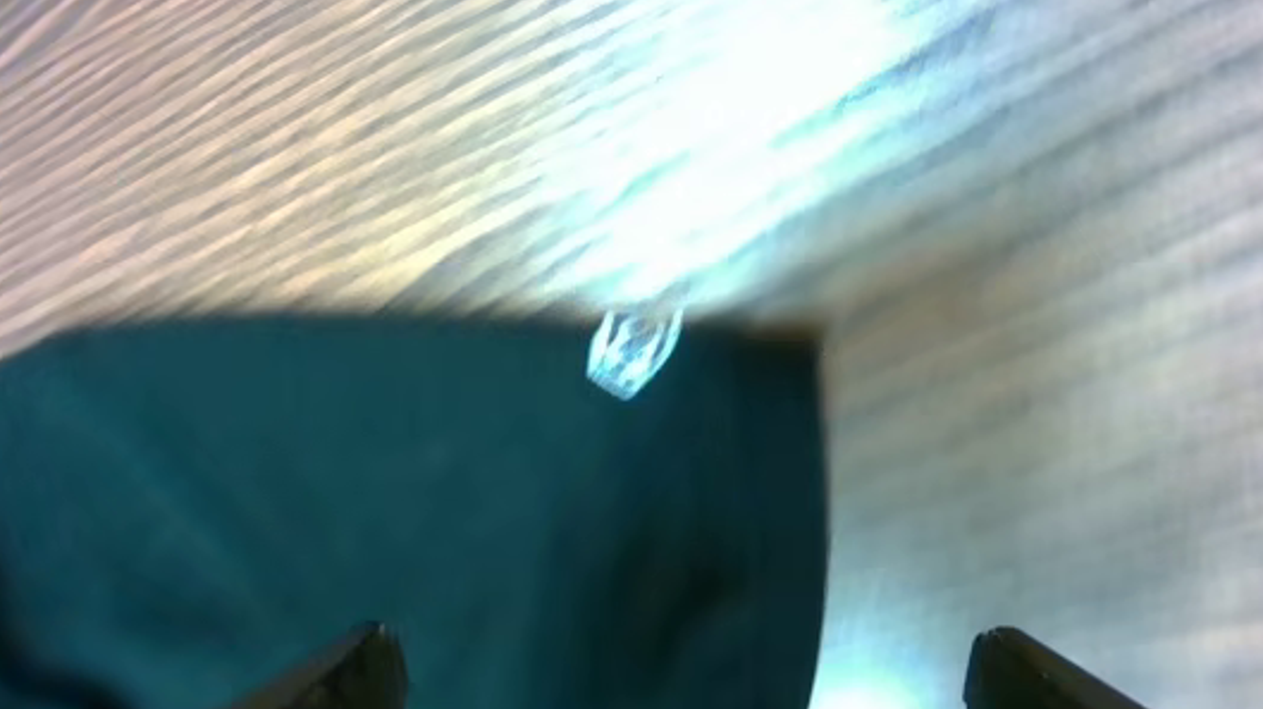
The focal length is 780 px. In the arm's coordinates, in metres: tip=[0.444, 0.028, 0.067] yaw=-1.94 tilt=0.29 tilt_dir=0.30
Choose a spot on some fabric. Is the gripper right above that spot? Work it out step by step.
Fabric: at (225, 485)
Where the gripper would land: (746, 481)
Gap right in the image ≈ -0.129 m
Gap up in the image ≈ -0.010 m
Image right, in the arm's axes = (cos(yaw), sin(yaw)) = (cos(-1.94), sin(-1.94)) = (-0.361, -0.933)
Image up, in the arm's axes = (-sin(yaw), cos(yaw)) = (0.933, -0.361)
Move = gap right × image right + gap up × image up = -0.129 × (-0.361, -0.933) + (-0.010) × (0.933, -0.361) = (0.037, 0.124) m
Goal = tip + move = (0.444, 0.028) + (0.037, 0.124) = (0.481, 0.152) m
Distance to move = √(0.037² + 0.124²) = 0.129 m
Lined up (within 0.02 m)? 0.129 ≥ 0.02, so no
